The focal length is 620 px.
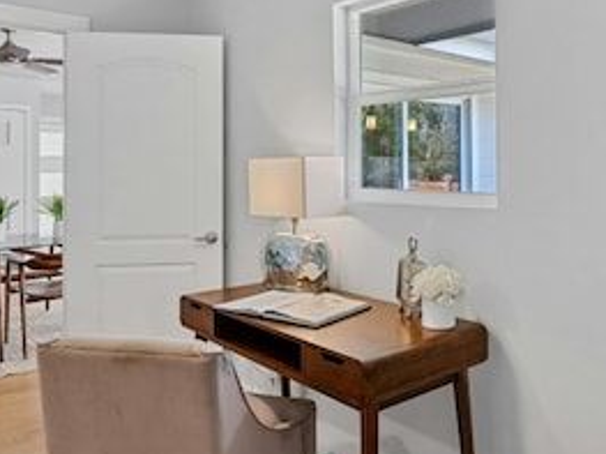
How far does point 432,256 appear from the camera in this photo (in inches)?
86.5

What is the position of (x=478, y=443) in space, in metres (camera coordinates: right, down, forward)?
(0.60, 0.72, 2.08)

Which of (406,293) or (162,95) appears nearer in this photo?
(406,293)

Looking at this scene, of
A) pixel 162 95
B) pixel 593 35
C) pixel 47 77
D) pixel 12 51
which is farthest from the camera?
pixel 47 77

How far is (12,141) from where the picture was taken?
6688 millimetres

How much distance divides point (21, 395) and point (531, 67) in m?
3.27

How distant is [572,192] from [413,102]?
2.77ft

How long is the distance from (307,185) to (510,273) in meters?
0.87

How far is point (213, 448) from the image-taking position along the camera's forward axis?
5.10 ft

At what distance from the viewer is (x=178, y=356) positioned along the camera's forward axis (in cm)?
150

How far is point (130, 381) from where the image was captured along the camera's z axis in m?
1.54

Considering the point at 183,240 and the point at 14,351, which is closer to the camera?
the point at 183,240

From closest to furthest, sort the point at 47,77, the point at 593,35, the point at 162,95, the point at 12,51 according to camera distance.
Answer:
the point at 593,35 < the point at 162,95 < the point at 12,51 < the point at 47,77

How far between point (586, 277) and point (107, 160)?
7.88 feet

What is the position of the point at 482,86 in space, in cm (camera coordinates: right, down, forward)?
(64, -49, 206)

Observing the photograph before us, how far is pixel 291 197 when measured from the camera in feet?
8.05

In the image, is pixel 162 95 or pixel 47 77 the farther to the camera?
pixel 47 77

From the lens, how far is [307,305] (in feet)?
7.47

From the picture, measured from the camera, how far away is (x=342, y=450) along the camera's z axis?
8.84 feet

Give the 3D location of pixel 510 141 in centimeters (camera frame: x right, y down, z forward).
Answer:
(67, -27, 188)

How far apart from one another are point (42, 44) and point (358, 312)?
14.9ft

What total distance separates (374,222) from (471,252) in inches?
19.5

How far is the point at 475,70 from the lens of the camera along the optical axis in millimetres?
2119
